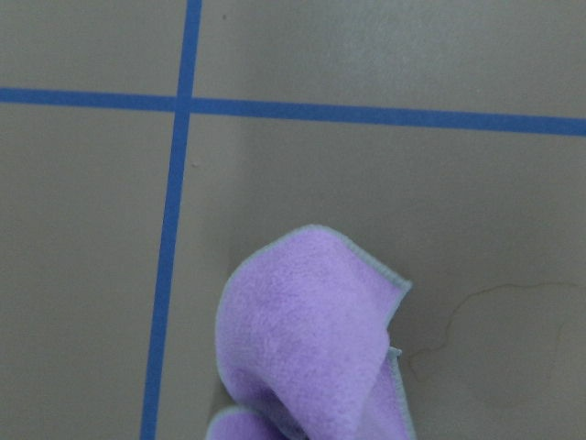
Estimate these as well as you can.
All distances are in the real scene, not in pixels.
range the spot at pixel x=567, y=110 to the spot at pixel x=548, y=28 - 0.049 m.
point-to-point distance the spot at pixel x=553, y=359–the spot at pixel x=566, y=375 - 0.011 m.
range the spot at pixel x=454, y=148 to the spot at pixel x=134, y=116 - 0.200 m.
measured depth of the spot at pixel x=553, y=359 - 0.237 m.
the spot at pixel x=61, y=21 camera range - 0.280 m.
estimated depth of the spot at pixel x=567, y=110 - 0.243 m.
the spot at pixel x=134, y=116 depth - 0.272 m.
